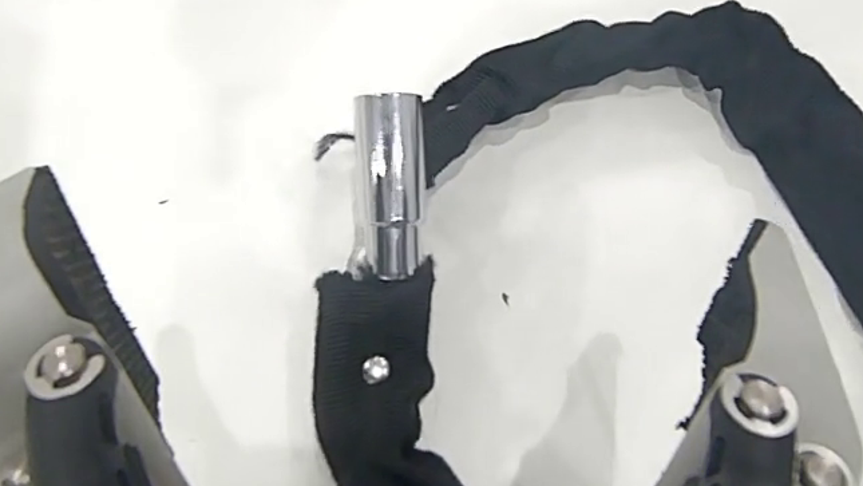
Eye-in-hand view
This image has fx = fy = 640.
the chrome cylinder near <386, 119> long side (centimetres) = 4.9
